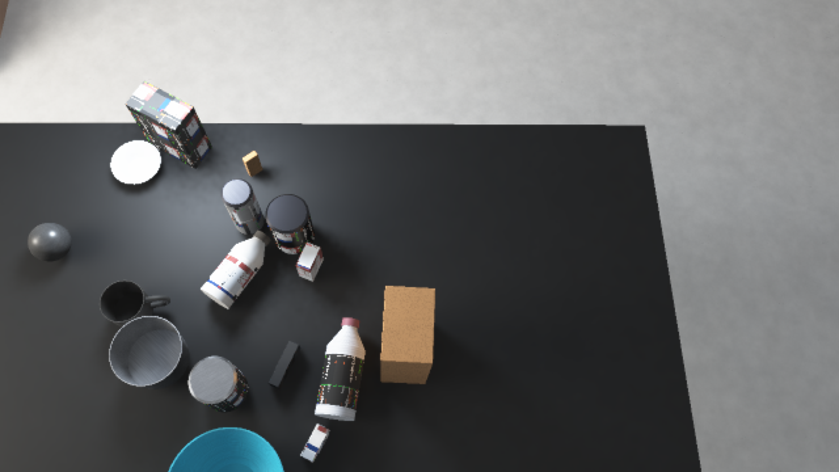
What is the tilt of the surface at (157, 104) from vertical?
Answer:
90°.
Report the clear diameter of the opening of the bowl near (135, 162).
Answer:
8 cm.
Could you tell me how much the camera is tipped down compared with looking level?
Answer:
69°.
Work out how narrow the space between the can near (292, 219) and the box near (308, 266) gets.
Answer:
1 cm.
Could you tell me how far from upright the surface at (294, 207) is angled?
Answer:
90°.
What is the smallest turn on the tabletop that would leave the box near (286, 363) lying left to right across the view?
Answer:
68°.
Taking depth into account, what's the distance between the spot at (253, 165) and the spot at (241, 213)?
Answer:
14 cm.
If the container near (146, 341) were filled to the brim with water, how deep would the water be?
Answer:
7 cm.
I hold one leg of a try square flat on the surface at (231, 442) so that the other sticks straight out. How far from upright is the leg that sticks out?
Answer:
52°.
